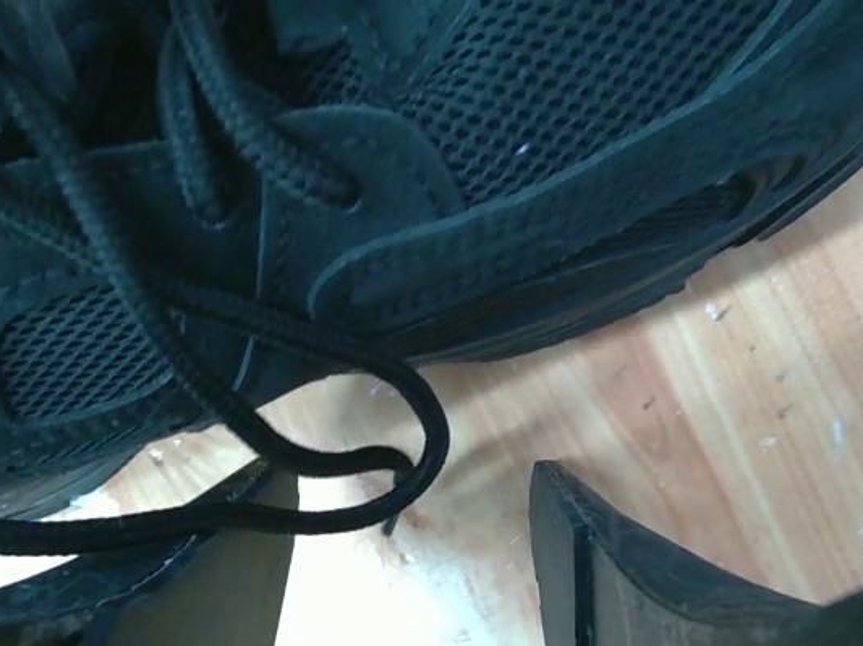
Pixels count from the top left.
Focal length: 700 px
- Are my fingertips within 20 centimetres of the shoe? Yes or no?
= Yes
